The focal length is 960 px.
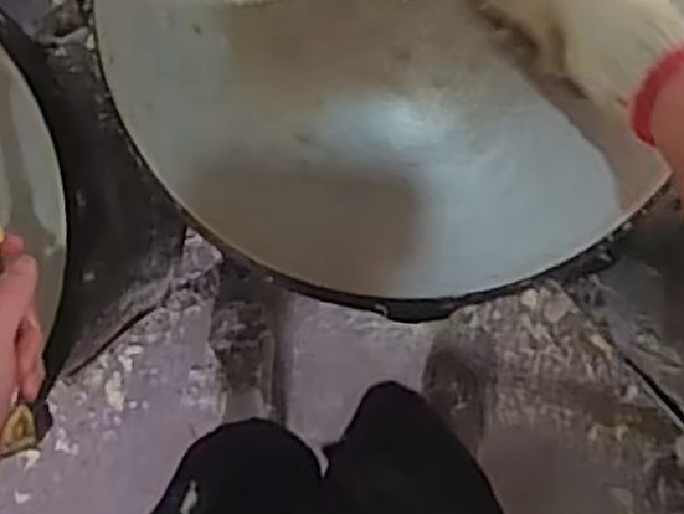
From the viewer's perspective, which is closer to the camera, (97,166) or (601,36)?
(601,36)

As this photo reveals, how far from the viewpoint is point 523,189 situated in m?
0.605

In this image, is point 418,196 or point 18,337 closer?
point 18,337

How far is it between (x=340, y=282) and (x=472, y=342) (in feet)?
2.714

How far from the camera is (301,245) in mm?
623

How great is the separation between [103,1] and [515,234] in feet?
0.981

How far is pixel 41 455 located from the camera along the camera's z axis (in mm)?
1458

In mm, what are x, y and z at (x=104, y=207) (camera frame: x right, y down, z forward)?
(-196, -40, 775)

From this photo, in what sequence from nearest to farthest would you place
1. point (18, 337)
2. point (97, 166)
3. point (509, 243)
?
point (18, 337) → point (509, 243) → point (97, 166)

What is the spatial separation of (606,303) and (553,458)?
43.4 cm

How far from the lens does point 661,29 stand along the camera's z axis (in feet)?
1.581

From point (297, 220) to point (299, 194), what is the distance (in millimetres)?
17

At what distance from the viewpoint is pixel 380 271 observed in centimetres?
62.6

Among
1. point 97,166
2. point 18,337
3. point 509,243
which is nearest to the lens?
point 18,337

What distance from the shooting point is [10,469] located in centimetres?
147.8

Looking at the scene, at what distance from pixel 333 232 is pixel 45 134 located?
0.203m

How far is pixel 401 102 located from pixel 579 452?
0.974 metres

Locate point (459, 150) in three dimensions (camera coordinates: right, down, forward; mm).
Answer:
(72, -67, 607)

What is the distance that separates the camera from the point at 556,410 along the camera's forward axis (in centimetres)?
144.8

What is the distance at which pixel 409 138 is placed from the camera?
60.8 centimetres

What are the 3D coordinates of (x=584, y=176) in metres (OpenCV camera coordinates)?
(0.144, -0.050, 0.598)

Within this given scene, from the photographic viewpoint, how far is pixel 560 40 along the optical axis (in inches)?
19.67
